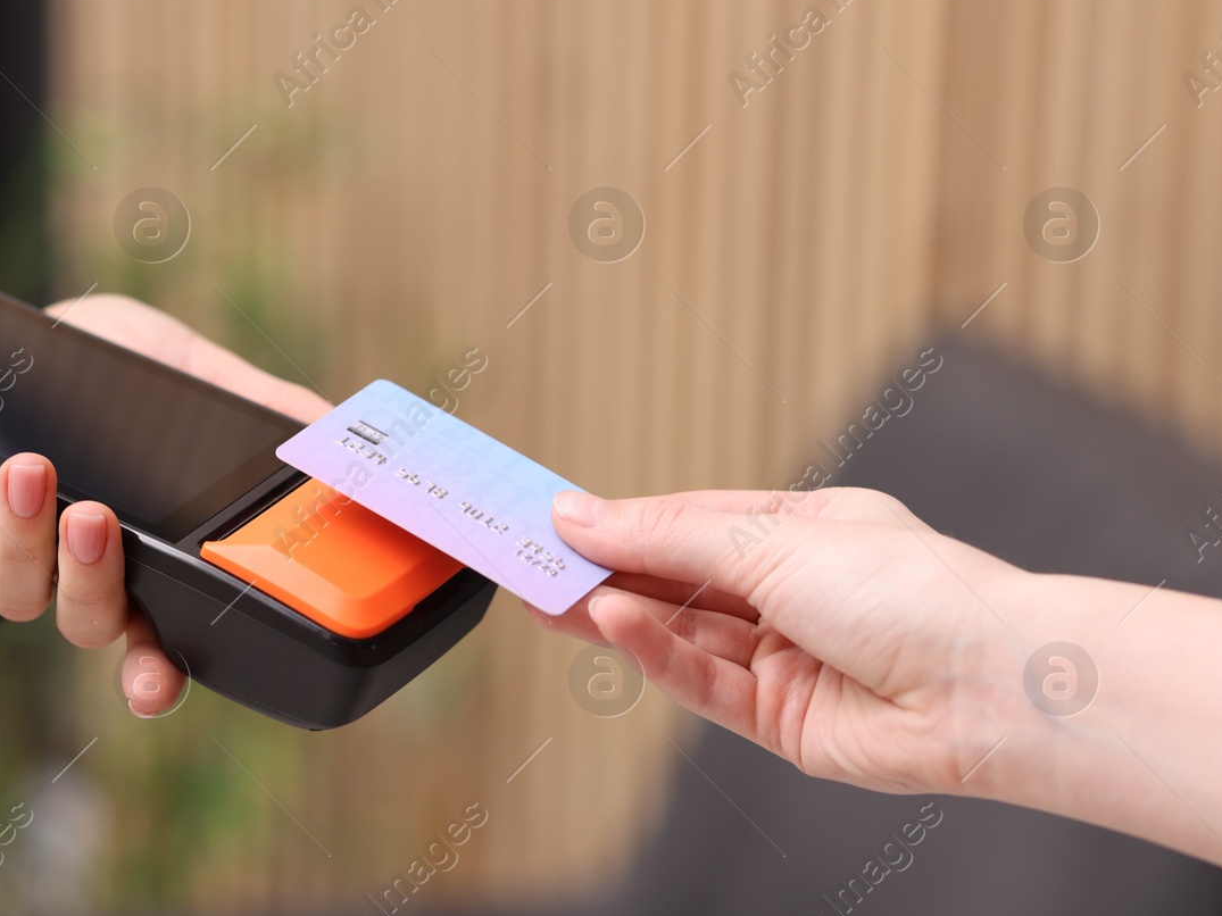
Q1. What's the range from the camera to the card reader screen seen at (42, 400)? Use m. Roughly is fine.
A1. 0.47m

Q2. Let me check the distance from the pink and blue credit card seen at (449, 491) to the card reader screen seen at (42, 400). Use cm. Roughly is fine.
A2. 11cm

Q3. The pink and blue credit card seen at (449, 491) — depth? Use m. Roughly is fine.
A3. 0.43m

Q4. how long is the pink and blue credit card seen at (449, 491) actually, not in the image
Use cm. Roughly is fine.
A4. 8cm

